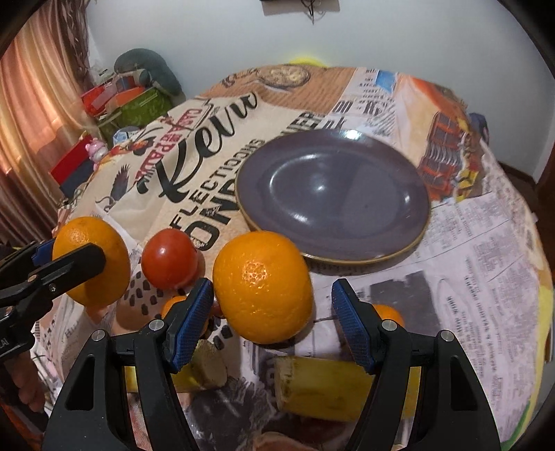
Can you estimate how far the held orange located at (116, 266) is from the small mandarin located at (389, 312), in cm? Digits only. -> 16.9
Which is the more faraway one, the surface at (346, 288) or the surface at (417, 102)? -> surface at (417, 102)
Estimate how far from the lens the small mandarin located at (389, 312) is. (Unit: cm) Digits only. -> 10.6
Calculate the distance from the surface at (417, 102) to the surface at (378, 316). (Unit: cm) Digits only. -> 41.0
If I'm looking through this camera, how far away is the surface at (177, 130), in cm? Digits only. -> 33.6
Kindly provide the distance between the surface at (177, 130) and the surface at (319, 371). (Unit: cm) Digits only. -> 40.5
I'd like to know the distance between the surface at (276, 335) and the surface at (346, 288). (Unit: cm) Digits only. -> 4.4
